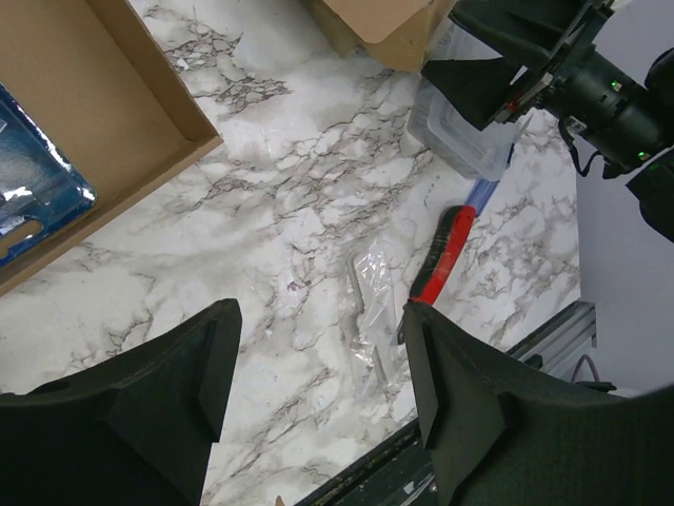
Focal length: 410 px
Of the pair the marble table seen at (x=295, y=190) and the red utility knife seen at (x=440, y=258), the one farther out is the red utility knife.
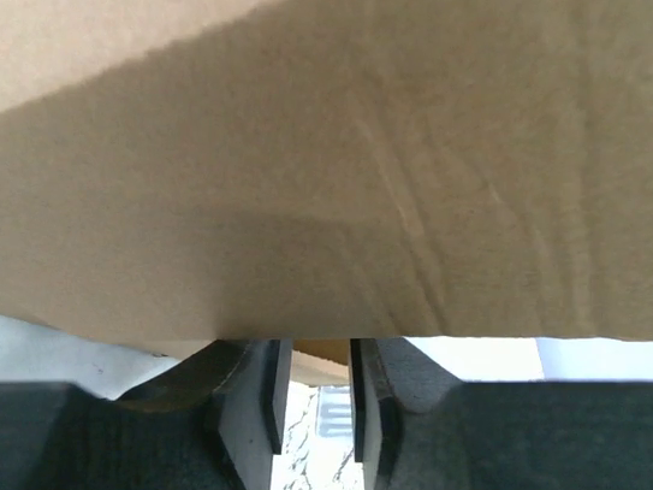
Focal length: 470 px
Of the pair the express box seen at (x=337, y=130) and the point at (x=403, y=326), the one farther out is the point at (x=403, y=326).
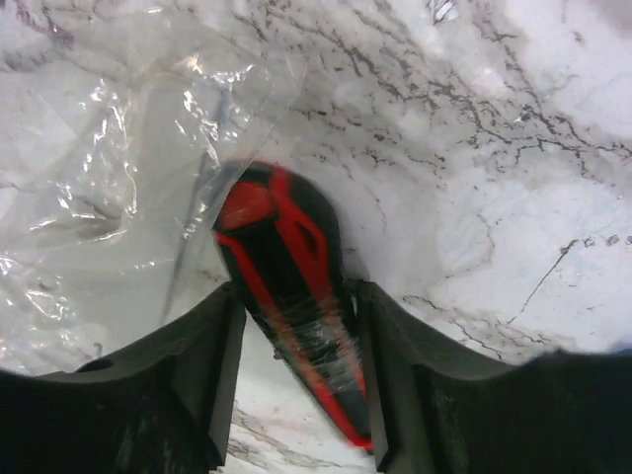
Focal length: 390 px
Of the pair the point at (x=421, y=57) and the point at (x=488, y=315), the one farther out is the point at (x=488, y=315).
